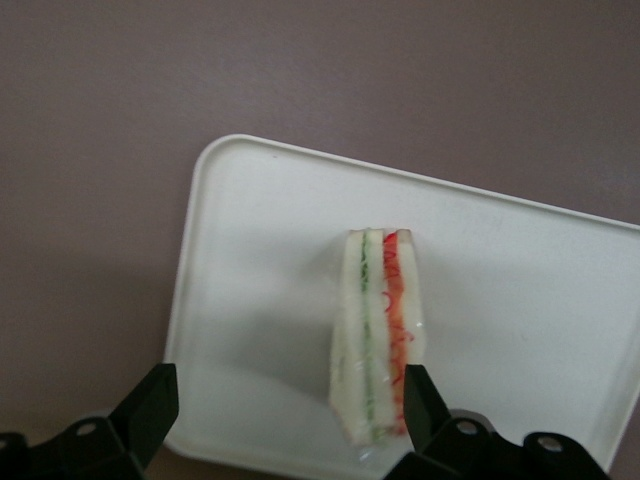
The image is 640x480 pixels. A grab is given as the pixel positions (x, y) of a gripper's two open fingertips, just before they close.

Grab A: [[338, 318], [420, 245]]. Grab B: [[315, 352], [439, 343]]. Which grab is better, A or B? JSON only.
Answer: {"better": "B", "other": "finger_hits_object"}

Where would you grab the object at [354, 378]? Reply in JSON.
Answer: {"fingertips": [[319, 322], [437, 324]]}

